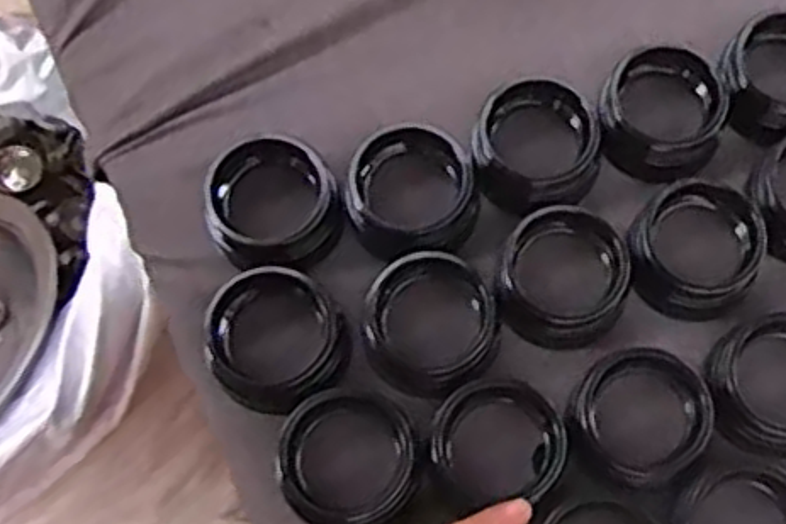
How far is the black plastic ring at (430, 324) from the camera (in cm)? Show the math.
Endpoints: (430, 251), (430, 397)
True span ≈ 7.0 cm
Apparent span = 397 − 251 = 146 px
Focal length ≈ 970 px
Depth = focal length × true span ÷ apparent span = 970 × 7.0 ÷ 146 = 46.5 cm
